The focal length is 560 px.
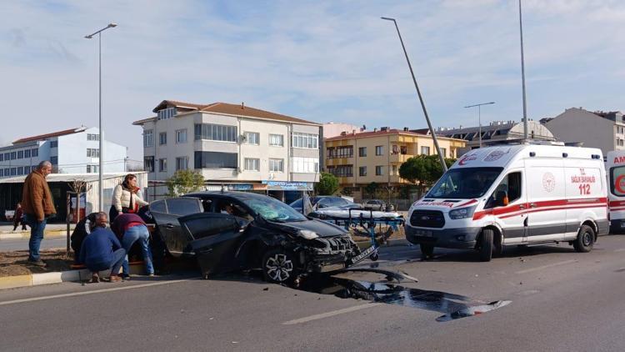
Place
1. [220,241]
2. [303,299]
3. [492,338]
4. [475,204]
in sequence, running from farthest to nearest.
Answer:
1. [475,204]
2. [220,241]
3. [303,299]
4. [492,338]

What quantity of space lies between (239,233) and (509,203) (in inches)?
258

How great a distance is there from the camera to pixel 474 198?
12.5m

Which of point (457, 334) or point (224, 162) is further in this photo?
point (224, 162)

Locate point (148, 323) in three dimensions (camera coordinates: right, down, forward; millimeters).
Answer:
(-1972, 1771, 6801)

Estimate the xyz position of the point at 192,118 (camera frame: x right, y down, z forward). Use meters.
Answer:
(-12.39, -5.88, 58.12)

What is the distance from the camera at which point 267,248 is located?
31.1 ft

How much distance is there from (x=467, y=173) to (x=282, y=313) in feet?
25.2

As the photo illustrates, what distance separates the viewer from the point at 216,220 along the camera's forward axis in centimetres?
984

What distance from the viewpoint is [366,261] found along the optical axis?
12.2 metres

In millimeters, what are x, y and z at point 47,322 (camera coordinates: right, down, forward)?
(-3209, 1768, 6828)

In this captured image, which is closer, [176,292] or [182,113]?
[176,292]

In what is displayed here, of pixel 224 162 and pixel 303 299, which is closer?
pixel 303 299

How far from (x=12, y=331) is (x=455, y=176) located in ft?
33.4

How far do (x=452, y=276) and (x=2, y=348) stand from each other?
735cm

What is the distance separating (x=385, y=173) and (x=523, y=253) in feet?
213

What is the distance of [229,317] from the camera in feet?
23.3

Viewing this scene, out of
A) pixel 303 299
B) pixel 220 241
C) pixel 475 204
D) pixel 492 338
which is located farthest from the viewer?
pixel 475 204

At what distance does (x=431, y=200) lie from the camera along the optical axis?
13.2m

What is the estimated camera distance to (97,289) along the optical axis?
8.89 metres

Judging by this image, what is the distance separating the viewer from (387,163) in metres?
78.4

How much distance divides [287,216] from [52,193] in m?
35.9

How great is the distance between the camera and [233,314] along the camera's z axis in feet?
23.9
